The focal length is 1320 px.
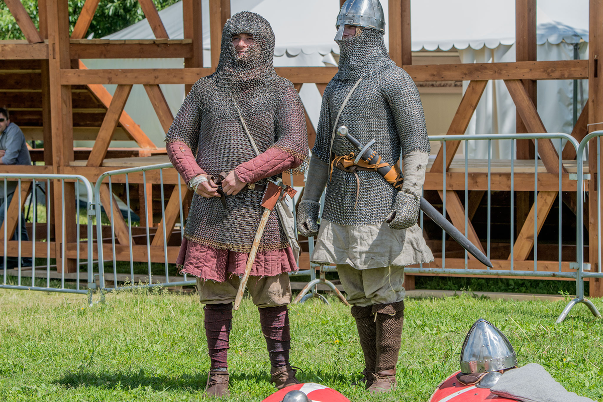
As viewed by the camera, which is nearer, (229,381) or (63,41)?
(229,381)

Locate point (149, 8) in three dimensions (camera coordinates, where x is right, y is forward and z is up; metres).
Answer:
(-1.69, 14.70, 2.15)

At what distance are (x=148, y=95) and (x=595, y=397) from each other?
6593mm

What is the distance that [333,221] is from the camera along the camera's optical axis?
5.91 metres

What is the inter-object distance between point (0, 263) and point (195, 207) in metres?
8.93

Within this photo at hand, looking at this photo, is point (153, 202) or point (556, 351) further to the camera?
point (153, 202)

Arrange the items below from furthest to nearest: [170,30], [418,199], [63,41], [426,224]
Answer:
[170,30]
[426,224]
[63,41]
[418,199]

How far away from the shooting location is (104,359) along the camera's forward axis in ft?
24.4

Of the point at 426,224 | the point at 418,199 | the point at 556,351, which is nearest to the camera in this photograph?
the point at 418,199

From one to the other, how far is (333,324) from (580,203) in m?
1.90

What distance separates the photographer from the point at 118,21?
30203mm

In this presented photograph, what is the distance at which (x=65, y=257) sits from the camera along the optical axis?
1262 cm

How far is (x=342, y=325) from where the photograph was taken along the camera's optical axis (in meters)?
8.56

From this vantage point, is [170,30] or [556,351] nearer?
[556,351]

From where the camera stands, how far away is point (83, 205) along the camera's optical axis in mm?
26250

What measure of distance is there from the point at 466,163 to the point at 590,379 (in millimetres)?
3718

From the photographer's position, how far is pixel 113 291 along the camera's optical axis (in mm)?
10836

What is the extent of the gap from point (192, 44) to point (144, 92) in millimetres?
8836

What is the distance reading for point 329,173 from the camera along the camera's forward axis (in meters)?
6.06

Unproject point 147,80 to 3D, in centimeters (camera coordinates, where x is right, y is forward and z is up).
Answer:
(-134, 1156, 106)

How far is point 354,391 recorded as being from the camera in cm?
603

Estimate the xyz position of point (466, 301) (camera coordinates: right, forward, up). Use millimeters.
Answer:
(1247, 10008, -765)

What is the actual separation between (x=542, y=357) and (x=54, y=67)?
6.55m
